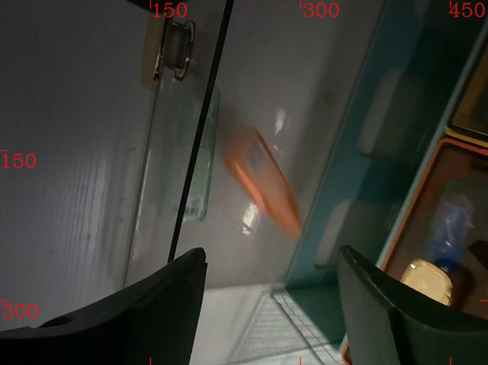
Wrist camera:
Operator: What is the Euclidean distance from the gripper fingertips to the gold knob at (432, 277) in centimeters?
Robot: The fingertips are 9.8 centimetres from the gold knob at (432, 277).
